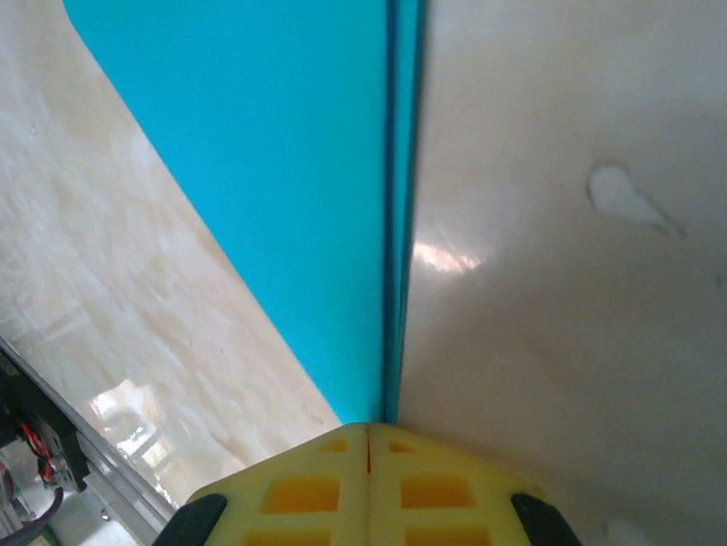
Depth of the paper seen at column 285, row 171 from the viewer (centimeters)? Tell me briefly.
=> From the lens, the paper seen at column 285, row 171 is about 8.4 centimeters away.
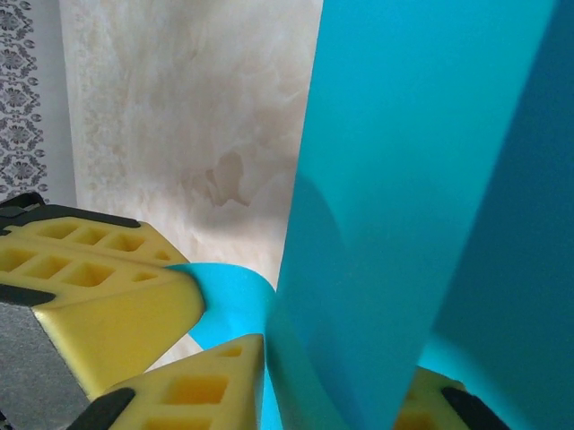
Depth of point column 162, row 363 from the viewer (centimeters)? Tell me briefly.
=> From the lens, point column 162, row 363 is about 28.3 centimeters away.
